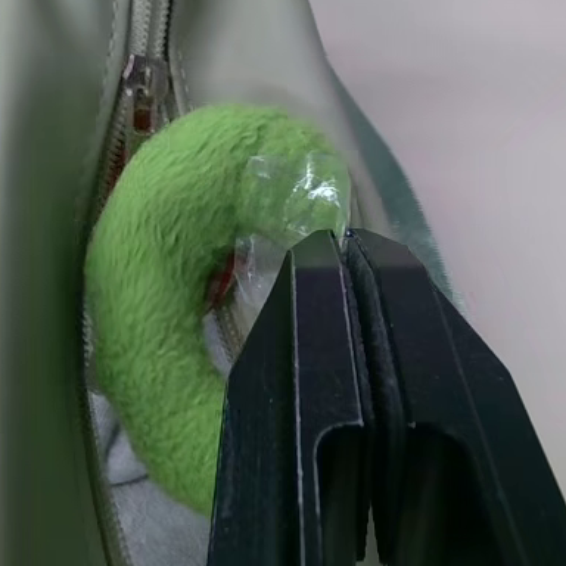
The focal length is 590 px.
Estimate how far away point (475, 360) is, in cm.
6.5
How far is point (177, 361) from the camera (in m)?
0.097
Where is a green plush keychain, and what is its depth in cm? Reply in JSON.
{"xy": [180, 205], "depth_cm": 10.1}
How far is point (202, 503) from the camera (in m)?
0.093
